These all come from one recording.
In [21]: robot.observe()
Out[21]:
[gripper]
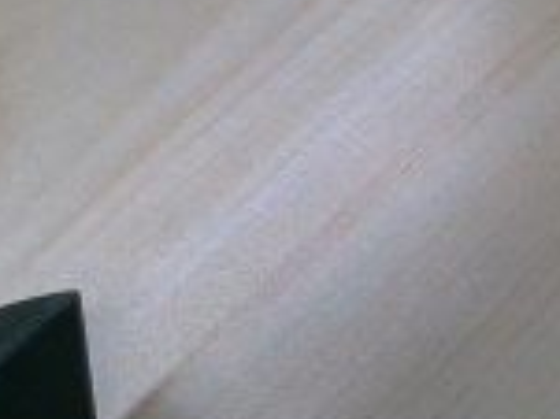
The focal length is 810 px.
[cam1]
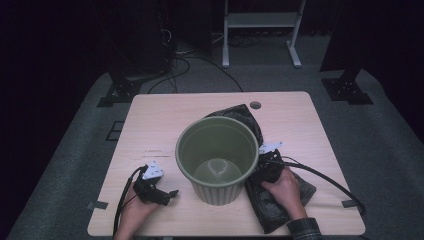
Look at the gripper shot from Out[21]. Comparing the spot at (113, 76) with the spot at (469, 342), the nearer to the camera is the spot at (469, 342).
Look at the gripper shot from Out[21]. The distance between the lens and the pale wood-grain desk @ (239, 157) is 4.8 inches.
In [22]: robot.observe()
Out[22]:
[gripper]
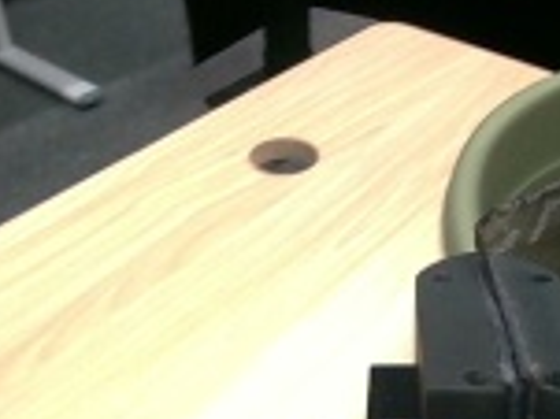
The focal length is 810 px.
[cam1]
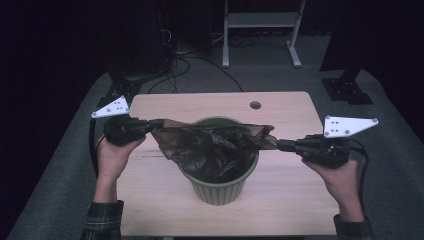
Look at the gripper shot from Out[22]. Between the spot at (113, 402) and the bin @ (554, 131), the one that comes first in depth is the bin @ (554, 131).
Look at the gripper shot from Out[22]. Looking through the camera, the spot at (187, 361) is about 17.2 inches away.
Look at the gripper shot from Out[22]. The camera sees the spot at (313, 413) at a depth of 15.9 inches.
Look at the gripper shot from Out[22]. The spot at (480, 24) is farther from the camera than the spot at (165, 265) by 39.8 inches.
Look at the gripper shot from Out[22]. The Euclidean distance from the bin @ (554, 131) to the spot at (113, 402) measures 10.4 inches.
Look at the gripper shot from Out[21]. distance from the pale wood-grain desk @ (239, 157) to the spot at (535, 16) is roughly 2.1 inches
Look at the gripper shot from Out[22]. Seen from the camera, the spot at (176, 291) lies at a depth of 19.0 inches.
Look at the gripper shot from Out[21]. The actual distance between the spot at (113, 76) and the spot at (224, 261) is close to 1.5 inches.
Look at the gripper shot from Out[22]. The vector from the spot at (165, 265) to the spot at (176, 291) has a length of 1.0 inches.
